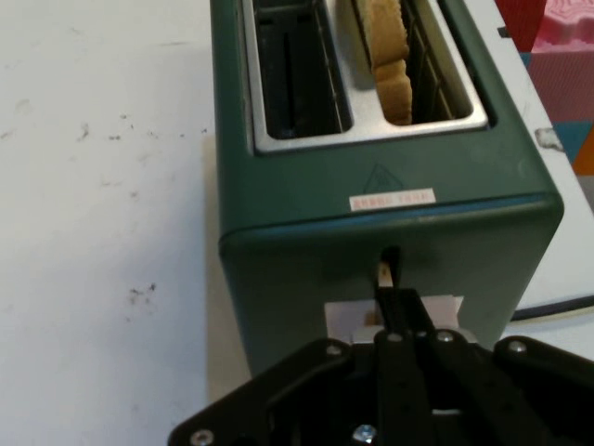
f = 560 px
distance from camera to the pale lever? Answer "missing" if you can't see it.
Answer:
21.0 centimeters
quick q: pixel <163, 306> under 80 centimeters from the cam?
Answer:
yes
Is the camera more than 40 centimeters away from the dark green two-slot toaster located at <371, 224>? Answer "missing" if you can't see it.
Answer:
no
